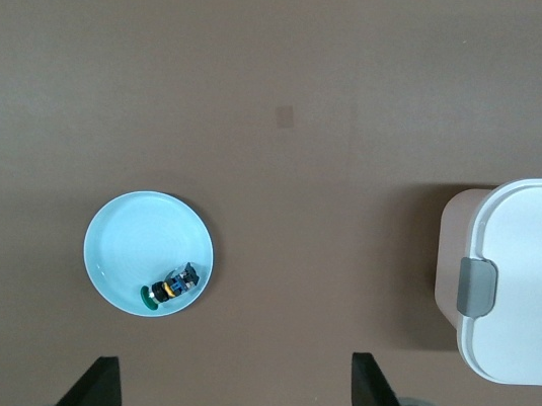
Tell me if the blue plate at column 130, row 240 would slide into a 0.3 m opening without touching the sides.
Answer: Yes
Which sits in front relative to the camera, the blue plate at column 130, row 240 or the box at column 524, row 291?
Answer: box
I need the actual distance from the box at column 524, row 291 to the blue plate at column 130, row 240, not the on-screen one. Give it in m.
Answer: 0.499
